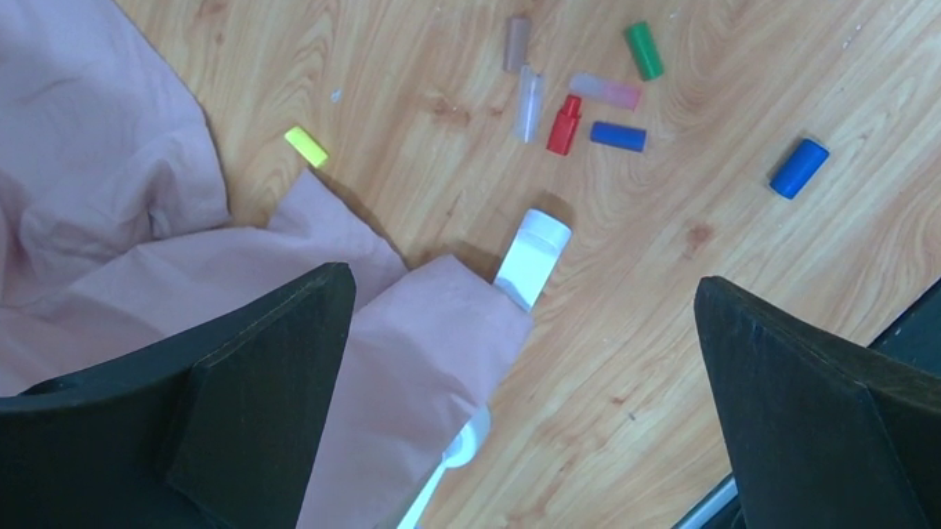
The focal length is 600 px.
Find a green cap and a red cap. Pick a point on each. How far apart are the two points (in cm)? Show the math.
Green cap: pixel (643, 50), depth: about 31.9 cm
Red cap: pixel (564, 126), depth: about 34.2 cm
Difference in the image plane: about 5.6 cm
Depth difference = 34.2 - 31.9 = 2.3 cm
Straight-line distance = sqrt(difference in the image plane^2 + depth difference^2) = sqrt(5.6^2 + 2.3^2) = 6.1 cm
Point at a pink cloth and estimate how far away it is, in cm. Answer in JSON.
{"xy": [93, 210], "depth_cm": 41.6}
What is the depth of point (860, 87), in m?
0.30
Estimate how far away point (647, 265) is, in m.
0.37
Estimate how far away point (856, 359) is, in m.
0.09
